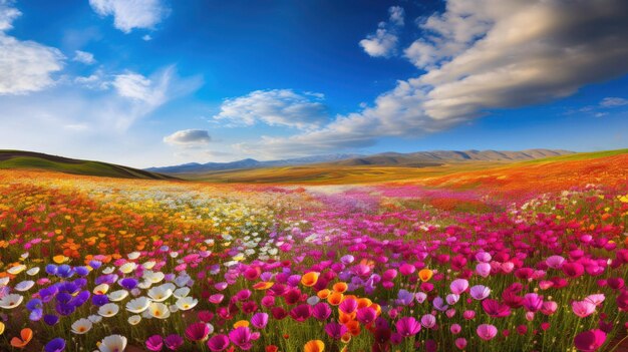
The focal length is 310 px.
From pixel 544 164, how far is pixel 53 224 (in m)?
46.7

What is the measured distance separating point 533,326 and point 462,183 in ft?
113

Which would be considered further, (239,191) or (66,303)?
(239,191)

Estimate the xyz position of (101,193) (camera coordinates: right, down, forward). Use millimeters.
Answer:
(-9712, 781, 14172)

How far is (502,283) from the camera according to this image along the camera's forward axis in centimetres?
360

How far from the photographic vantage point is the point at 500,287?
342 cm

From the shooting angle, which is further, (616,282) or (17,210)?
(17,210)

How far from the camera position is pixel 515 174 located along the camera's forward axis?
31.0 metres

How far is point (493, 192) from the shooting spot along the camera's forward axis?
72.4 feet

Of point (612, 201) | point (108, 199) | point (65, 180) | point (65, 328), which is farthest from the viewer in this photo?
point (65, 180)

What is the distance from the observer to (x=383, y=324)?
221cm

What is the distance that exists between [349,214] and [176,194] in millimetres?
10450

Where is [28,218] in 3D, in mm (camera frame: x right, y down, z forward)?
(-6885, 1016, 7469)

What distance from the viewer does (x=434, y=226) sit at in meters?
7.49

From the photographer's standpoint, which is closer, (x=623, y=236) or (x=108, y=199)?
(x=623, y=236)

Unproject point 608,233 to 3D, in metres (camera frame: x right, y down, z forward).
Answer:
(4.82, 0.94, 5.07)

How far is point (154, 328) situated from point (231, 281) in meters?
0.89

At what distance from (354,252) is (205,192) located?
1808cm

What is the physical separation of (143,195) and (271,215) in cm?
798

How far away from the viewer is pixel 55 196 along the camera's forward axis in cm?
1130

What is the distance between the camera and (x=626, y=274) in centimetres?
382

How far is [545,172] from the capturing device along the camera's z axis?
2725 centimetres

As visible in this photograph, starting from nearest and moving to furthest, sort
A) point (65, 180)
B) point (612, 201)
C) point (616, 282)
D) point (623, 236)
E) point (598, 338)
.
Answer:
point (598, 338)
point (616, 282)
point (623, 236)
point (612, 201)
point (65, 180)
